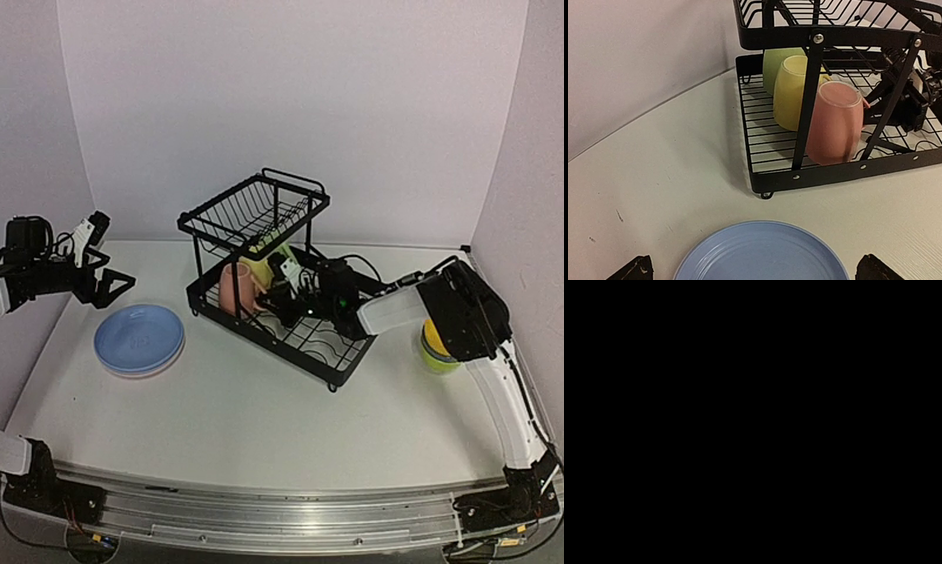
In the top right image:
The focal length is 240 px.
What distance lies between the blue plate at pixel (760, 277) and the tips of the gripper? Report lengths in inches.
Approximately 7.7 in
